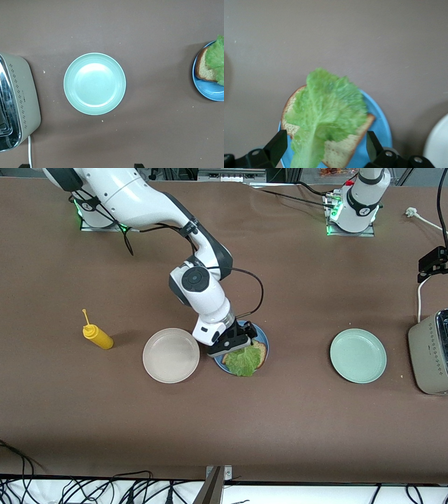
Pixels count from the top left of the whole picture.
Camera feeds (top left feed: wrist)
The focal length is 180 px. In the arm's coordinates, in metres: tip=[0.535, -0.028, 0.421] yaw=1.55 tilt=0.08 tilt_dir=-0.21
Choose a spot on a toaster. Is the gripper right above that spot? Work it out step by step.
Toaster: at (16, 95)
Where the gripper would land: (92, 98)
Gap right in the image ≈ -0.180 m
Gap up in the image ≈ 0.038 m
Image right, in the arm's axes = (cos(yaw), sin(yaw)) = (cos(1.55), sin(1.55)) = (0.021, 1.000)
Image up, in the arm's axes = (-sin(yaw), cos(yaw)) = (-1.000, 0.021)
Move = gap right × image right + gap up × image up = -0.180 × (0.021, 1.000) + 0.038 × (-1.000, 0.021) = (-0.042, -0.179) m
Target = tip + move = (0.535, -0.028) + (-0.042, -0.179) = (0.493, -0.207) m
Distance to move = √((-0.042)² + (-0.179)²) = 0.184 m
Lined up (within 0.02 m)? 0.184 ≥ 0.02, so no
